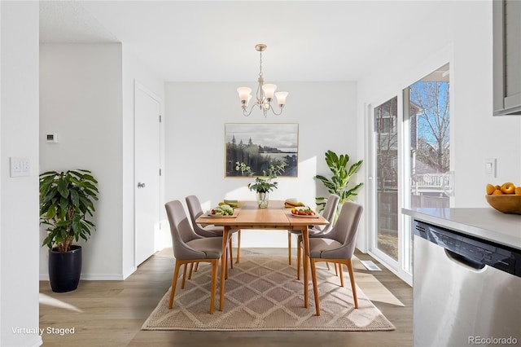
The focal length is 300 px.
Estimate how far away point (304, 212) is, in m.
2.677
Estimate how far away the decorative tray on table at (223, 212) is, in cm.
267.2
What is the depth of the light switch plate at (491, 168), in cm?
190.2
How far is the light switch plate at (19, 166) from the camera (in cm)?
177.7
